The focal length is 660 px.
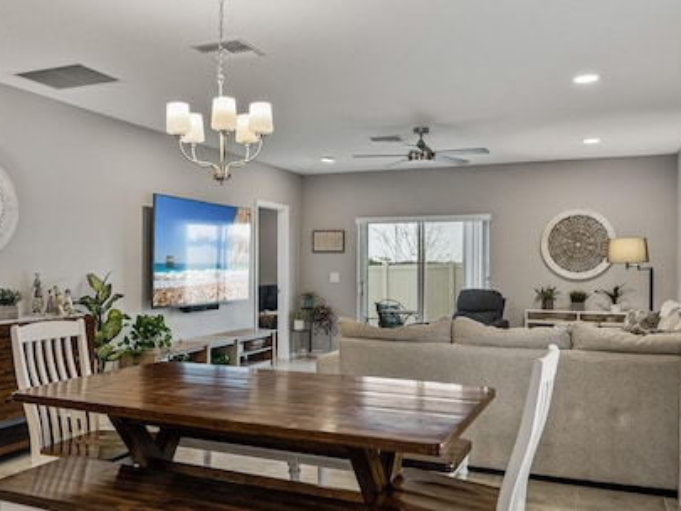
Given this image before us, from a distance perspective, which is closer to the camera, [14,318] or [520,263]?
[14,318]

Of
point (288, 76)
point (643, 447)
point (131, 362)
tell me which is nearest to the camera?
point (643, 447)

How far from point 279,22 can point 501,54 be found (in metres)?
1.43

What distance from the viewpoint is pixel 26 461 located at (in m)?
4.08

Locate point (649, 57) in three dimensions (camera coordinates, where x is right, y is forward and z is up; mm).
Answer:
(1874, 4217, 1197)

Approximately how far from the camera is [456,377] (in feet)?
13.2

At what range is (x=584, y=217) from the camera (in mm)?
8165

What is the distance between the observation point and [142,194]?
6.01 m

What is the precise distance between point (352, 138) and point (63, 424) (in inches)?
171

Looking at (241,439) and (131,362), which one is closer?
(241,439)

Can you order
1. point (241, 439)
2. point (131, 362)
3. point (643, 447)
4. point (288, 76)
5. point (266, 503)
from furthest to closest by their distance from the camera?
point (131, 362)
point (288, 76)
point (643, 447)
point (241, 439)
point (266, 503)

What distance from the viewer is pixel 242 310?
7.76 metres

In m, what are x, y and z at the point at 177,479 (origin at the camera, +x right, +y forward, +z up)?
(-0.61, 2.41, -0.84)

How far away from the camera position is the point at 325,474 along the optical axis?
145 inches

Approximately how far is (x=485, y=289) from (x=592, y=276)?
1248mm

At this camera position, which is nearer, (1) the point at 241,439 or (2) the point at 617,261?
(1) the point at 241,439

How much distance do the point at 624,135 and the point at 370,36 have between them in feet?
12.7

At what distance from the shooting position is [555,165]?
27.2 feet

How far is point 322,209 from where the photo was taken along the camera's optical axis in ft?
30.7

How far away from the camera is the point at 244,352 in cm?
729

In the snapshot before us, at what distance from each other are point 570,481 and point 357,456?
6.94 ft

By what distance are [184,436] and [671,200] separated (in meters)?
6.79

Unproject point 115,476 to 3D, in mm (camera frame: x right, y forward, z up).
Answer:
(-855, 2440, -839)
